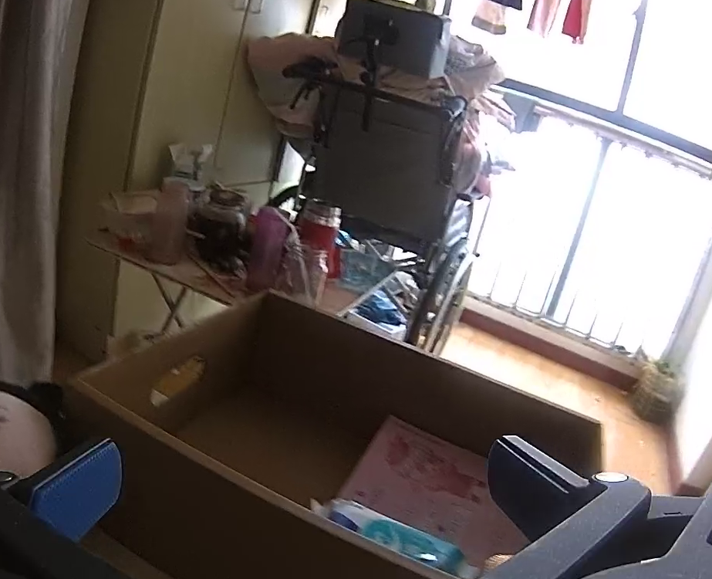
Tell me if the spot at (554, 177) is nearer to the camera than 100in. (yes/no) yes
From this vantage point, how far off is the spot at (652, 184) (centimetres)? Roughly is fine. 167cm.
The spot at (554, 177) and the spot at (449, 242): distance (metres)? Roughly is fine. Somewhere around 0.59m.
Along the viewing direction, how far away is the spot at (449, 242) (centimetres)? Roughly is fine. Around 148cm.
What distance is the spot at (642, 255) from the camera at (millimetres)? I'd say 1727mm.
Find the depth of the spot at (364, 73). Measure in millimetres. I'd say 1212mm.
